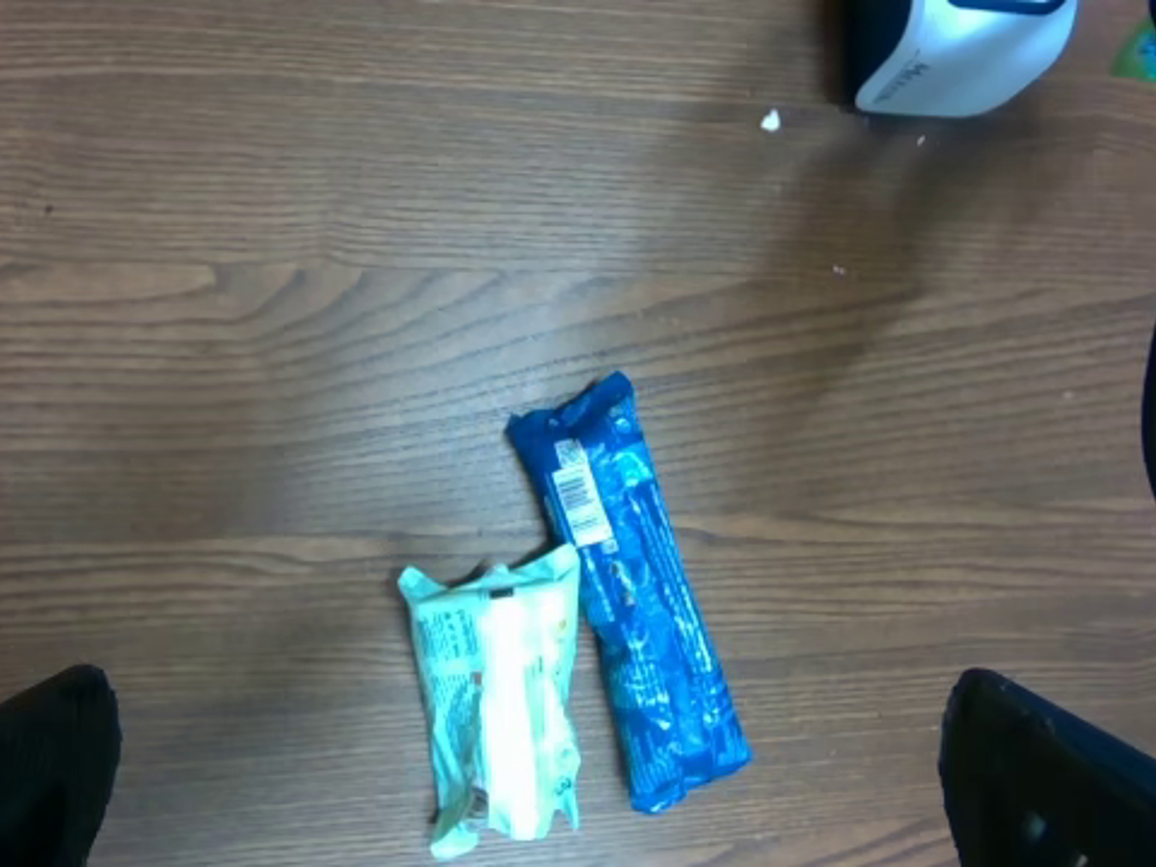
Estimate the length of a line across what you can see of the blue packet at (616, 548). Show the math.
Real size ≈ 18.6 cm
Edge pixels: (566, 402), (697, 785)
Size in the image = √((697 - 566)² + (785 - 402)²) = 405 px
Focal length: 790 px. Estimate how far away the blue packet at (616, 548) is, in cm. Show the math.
Distance from the camera = focal length × real size / size in the image = 790 × 18.6 / 405 = 36.3 cm
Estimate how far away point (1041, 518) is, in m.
0.43
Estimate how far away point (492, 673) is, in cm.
32.9
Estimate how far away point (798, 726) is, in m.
0.40
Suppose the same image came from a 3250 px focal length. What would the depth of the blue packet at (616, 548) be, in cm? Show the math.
Distance from the camera = focal length × real size / size in the image = 3250 × 18.6 / 405 = 149.3 cm
